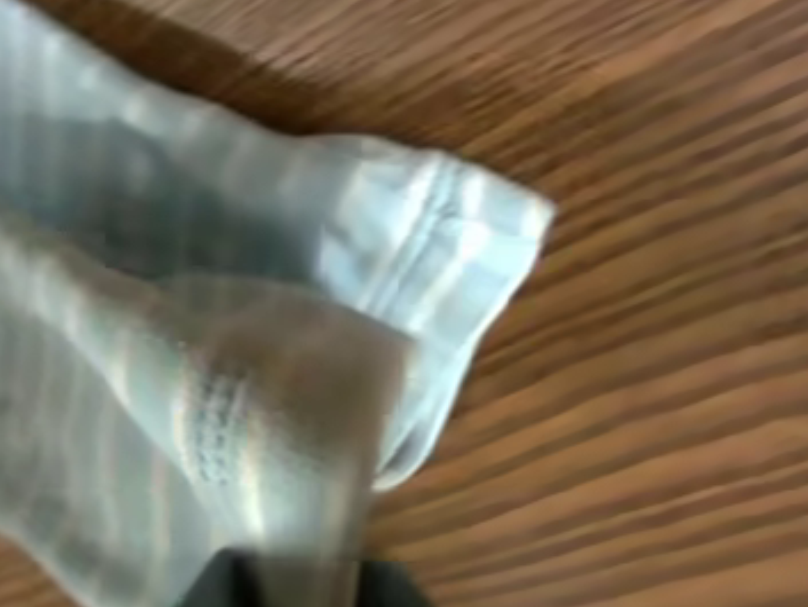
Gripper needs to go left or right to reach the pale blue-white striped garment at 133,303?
Left.
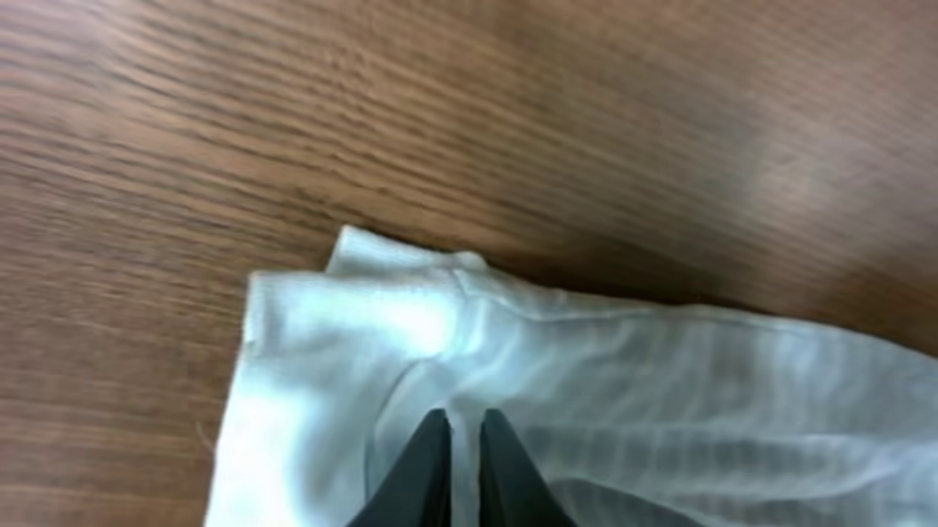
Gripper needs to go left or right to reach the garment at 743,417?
Right.
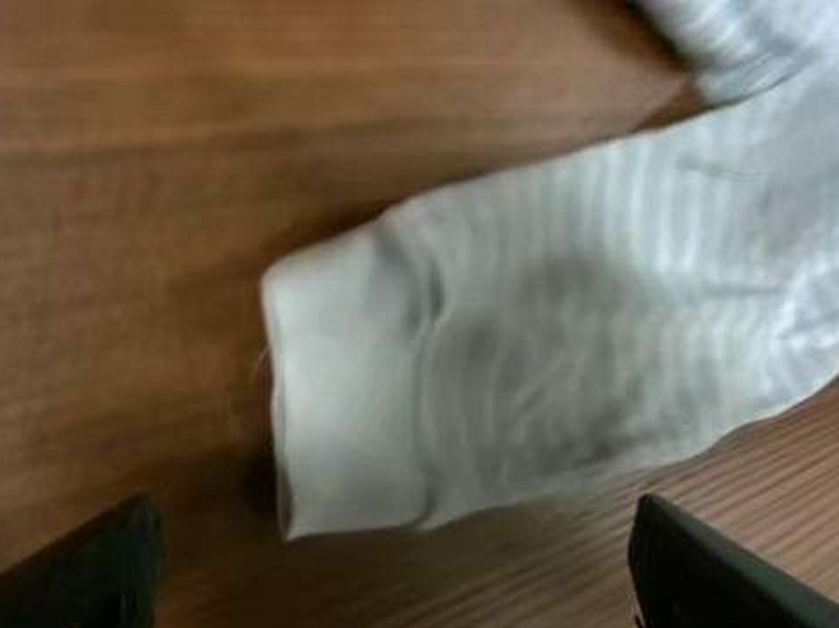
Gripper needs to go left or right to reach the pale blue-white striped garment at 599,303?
Right.
